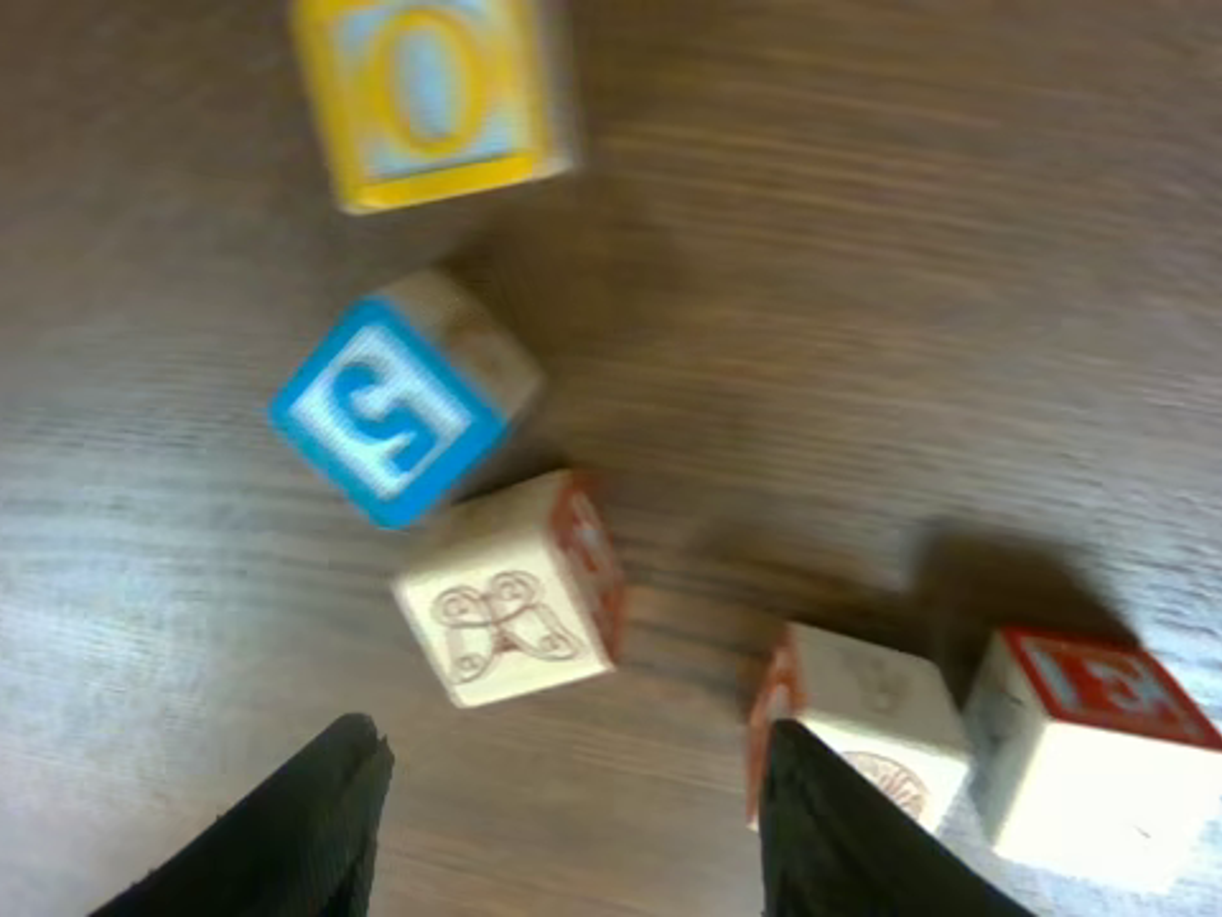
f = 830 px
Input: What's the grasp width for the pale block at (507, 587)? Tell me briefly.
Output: Just about 4.2 centimetres.
